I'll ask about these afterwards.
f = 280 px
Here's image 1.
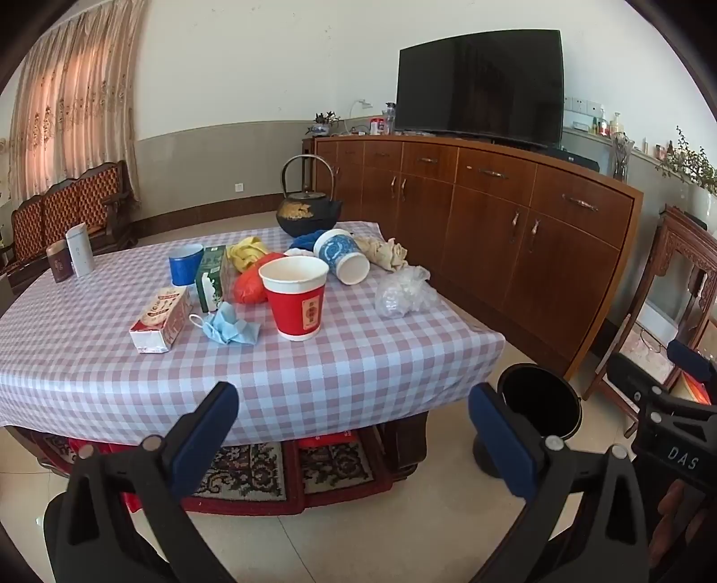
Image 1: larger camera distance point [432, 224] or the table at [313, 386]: point [432, 224]
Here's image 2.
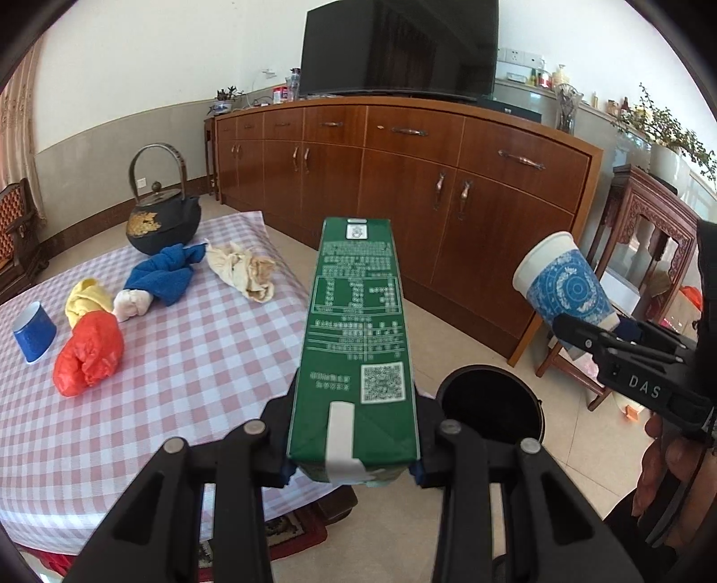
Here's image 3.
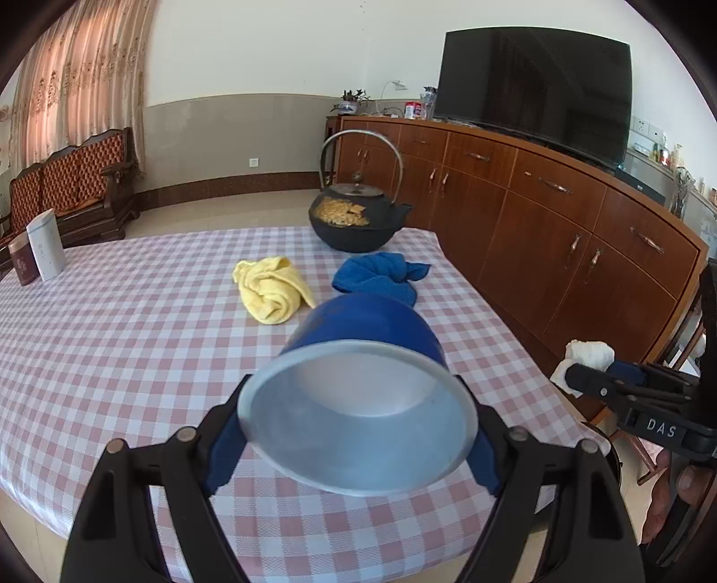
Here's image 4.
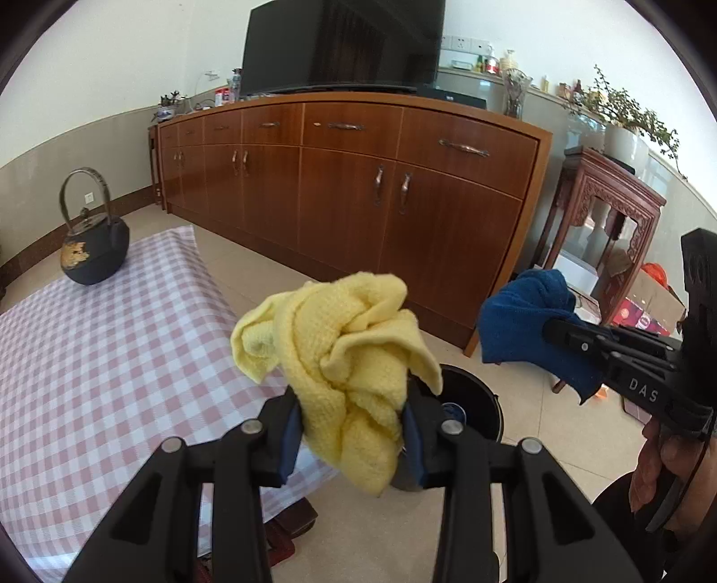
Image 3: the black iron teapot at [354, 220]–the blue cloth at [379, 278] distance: 0.120 metres
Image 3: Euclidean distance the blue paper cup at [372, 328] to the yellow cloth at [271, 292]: 0.211 metres
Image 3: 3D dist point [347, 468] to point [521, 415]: 0.193 metres
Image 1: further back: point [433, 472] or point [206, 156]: point [206, 156]
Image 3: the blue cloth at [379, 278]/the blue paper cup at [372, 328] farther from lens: the blue cloth
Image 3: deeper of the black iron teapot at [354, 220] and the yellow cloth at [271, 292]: the black iron teapot
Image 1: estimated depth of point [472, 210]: 1.033 metres
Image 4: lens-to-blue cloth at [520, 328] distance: 0.156 metres
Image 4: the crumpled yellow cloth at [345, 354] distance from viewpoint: 0.093 metres
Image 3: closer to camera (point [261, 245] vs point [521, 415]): point [521, 415]
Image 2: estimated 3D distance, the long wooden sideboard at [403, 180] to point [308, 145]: 0.537 metres
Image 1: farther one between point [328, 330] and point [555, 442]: point [328, 330]
